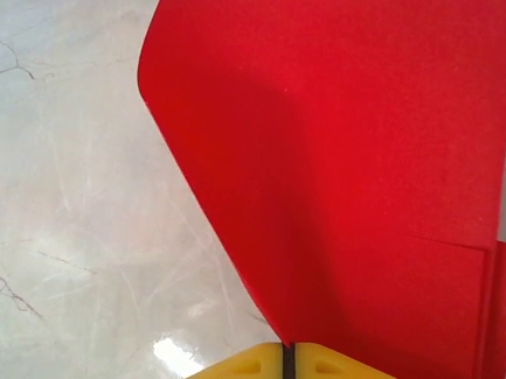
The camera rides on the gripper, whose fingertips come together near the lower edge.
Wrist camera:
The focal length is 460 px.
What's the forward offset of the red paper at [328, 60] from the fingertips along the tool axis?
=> 4.8 cm.
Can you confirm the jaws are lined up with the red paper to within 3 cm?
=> Nope.
